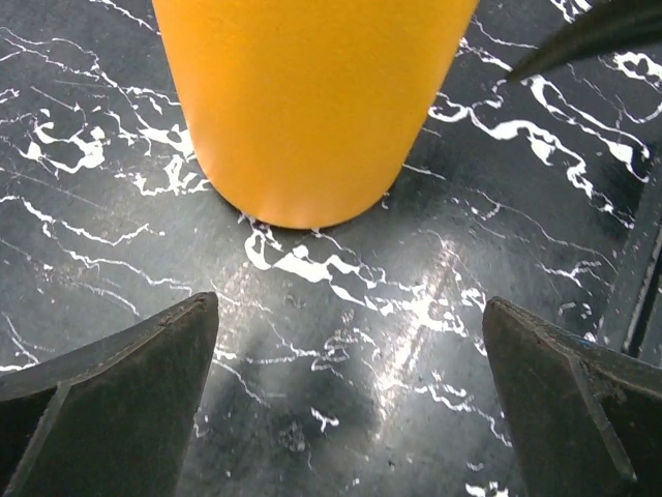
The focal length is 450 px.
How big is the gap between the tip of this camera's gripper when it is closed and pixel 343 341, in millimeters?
104

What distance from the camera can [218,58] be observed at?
0.453ft

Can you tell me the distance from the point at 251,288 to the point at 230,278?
13 mm

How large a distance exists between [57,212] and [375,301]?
0.180 m

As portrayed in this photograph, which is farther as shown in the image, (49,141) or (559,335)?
(49,141)

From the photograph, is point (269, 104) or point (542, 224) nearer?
point (269, 104)

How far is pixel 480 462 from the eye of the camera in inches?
9.49

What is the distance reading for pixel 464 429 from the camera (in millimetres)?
244

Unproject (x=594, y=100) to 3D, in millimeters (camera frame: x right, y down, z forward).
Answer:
(188, -106, 308)

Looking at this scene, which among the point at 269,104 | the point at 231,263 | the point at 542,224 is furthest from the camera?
the point at 542,224

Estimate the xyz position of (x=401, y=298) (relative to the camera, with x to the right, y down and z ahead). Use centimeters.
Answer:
(4.1, 2.9, 25.8)

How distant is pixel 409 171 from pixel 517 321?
173 mm

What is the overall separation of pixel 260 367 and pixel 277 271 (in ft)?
0.172

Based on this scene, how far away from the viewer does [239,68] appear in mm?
138

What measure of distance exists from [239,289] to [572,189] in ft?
0.734

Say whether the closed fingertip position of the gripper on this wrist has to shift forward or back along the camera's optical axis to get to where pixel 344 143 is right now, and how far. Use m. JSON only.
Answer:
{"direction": "forward", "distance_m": 0.022}

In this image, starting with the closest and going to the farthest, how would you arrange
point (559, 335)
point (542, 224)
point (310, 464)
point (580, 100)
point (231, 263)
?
point (559, 335), point (310, 464), point (231, 263), point (542, 224), point (580, 100)

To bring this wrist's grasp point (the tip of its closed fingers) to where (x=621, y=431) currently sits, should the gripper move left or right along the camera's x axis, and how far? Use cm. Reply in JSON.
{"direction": "right", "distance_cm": 4.2}

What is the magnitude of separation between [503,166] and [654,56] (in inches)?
6.57

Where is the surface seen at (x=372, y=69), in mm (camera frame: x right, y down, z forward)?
(13, -54, 135)

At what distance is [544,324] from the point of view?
0.113 m

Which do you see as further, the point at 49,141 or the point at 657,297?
the point at 657,297

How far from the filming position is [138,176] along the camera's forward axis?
25.7cm

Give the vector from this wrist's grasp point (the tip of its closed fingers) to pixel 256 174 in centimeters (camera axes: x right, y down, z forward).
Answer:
(-3.9, -5.1, 4.8)

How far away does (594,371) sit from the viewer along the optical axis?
0.269ft

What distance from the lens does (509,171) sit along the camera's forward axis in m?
0.286

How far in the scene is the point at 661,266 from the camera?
0.286 meters
